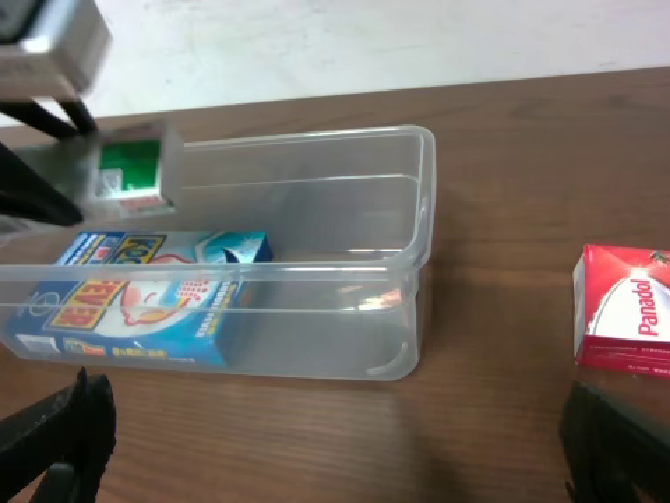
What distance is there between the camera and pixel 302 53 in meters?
0.568

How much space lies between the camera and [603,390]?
9.10 inches

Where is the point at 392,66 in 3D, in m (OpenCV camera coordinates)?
(0.071, -0.226, 0.552)

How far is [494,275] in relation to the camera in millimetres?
305

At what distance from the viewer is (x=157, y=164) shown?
240 mm

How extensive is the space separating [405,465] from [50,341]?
240 millimetres

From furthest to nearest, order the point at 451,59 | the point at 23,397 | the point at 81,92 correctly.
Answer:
the point at 451,59
the point at 23,397
the point at 81,92

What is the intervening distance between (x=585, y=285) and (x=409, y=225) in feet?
0.389

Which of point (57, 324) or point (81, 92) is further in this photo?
point (57, 324)

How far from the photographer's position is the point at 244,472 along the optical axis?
0.770ft

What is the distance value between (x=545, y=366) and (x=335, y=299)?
12.6cm

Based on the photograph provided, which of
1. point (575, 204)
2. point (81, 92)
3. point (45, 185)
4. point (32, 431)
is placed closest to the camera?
point (32, 431)

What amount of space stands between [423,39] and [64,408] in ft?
1.783

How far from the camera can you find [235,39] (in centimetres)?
57.8

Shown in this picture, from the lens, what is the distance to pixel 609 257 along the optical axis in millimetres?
257

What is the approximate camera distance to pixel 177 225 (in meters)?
0.369

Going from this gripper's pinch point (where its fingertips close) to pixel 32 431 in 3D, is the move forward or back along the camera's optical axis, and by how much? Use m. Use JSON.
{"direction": "back", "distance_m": 0.023}

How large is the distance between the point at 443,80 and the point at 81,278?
1.523 feet

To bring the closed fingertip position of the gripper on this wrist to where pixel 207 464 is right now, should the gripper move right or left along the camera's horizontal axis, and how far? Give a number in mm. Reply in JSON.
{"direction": "left", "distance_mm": 68}

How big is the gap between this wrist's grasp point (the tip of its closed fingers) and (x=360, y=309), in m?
0.123

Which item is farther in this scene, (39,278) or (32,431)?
(39,278)

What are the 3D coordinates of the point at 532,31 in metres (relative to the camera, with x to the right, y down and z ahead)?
(0.216, -0.241, 0.490)

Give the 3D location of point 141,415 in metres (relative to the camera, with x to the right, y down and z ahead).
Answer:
(-0.117, 0.099, 0.274)

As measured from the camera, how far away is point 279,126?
0.553 meters

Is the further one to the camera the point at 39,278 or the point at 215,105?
the point at 215,105

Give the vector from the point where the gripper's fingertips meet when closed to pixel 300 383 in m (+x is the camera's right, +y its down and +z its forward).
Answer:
(-0.020, 0.044, 0.175)

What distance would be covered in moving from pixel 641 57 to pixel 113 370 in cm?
58.6
